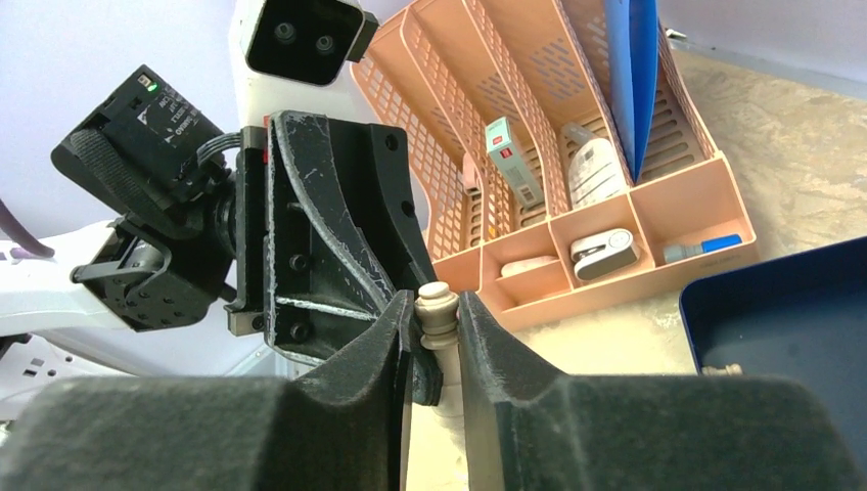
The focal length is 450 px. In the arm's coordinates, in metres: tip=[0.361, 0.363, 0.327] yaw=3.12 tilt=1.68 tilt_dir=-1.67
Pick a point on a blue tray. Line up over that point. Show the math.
Blue tray: at (775, 314)
Going straight down, the gripper lands at: (436, 298)
Error right in the image ≈ 0.132 m
Error up in the image ≈ 0.131 m (as if seen from straight overhead; perspective puts the point's pixel below the landing spot)
Image right, in the arm's axes = (cos(yaw), sin(yaw)) = (cos(3.12), sin(3.12)) = (-1.000, 0.022)
Image up, in the arm's axes = (-sin(yaw), cos(yaw)) = (-0.022, -1.000)
Move = error right * image right + error up * image up = 0.132 * (-1.000, 0.022) + 0.131 * (-0.022, -1.000) = (-0.135, -0.128) m
Target = tip + move = (0.361, 0.363) + (-0.135, -0.128) = (0.226, 0.235) m
Distance to move = sqrt((-0.135)^2 + (-0.128)^2) = 0.186 m
Lined up to begin with (within 0.02 m)? 0.186 >= 0.02, so no
